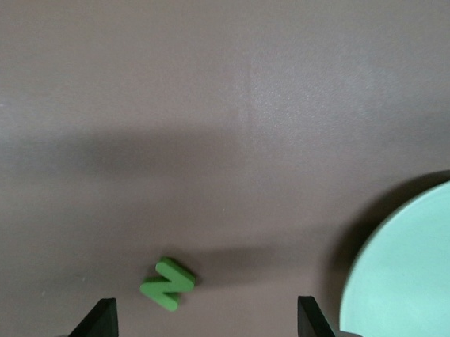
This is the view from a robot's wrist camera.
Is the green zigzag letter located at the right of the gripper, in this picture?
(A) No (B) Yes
(A)
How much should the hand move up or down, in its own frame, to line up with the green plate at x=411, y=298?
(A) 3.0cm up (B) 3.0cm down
(B)
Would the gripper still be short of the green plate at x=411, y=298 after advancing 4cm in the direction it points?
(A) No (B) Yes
(B)
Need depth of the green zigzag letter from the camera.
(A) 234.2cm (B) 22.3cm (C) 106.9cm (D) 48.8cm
(B)
